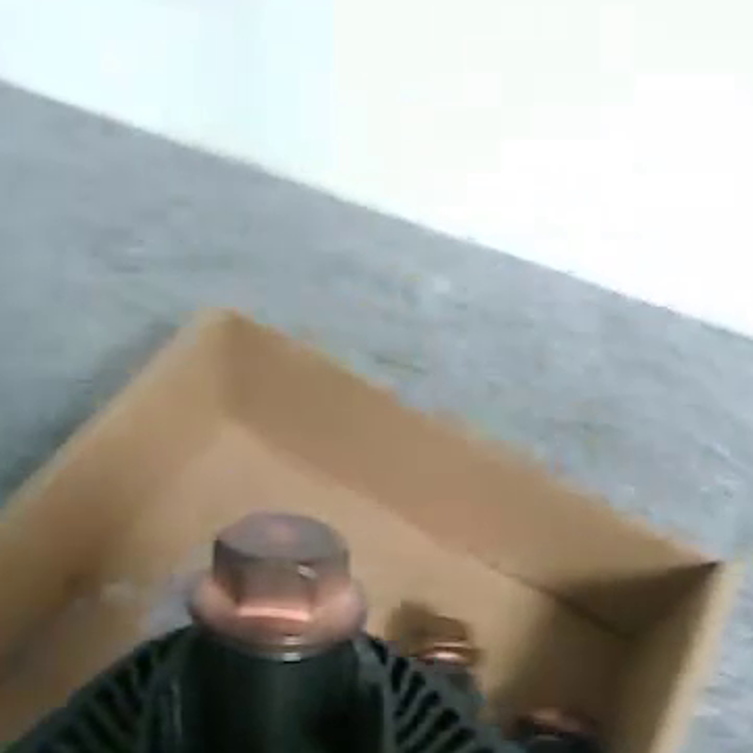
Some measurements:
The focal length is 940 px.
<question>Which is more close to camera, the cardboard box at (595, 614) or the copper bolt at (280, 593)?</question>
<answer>the copper bolt</answer>
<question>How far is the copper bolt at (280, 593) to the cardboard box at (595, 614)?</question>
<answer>roughly 17.8 cm</answer>
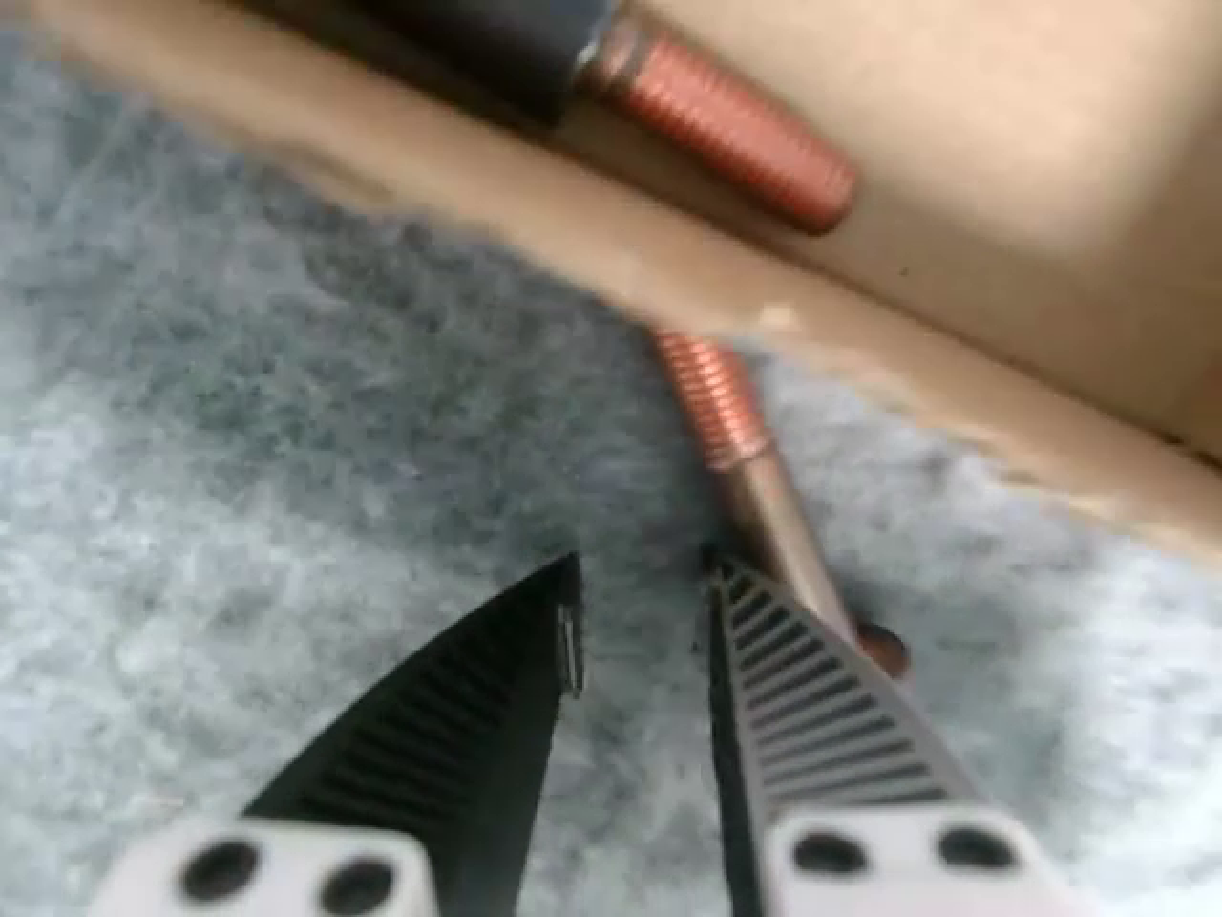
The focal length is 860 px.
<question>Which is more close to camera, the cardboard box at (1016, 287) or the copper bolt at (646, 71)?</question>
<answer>the copper bolt</answer>
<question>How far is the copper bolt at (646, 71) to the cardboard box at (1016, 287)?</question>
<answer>roughly 5.5 cm</answer>
